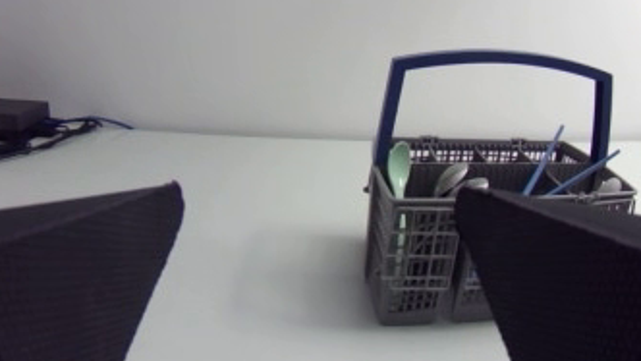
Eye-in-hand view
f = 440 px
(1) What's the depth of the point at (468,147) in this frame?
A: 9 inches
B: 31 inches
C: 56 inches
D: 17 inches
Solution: D
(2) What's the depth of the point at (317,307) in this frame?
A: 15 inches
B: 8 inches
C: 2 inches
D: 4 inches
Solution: A
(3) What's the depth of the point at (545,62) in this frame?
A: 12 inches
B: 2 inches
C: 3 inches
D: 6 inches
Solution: A
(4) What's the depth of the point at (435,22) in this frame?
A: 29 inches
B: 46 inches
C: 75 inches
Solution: A
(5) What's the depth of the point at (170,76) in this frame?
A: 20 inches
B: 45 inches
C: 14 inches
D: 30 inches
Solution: D
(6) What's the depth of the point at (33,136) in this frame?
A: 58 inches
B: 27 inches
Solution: B
